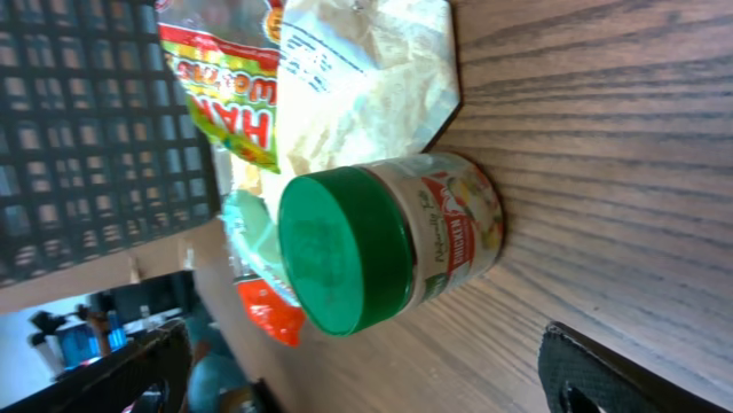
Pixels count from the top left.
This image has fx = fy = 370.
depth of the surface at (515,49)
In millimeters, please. Roughly 153 mm.
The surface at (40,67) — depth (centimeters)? Roughly 32.4 cm.
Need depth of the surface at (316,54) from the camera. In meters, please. Roughly 0.184 m.
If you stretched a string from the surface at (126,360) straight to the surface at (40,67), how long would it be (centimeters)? Roughly 37.9 cm.
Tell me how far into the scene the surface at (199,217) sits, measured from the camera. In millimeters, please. Roughly 443 mm.
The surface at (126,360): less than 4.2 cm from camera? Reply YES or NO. NO.
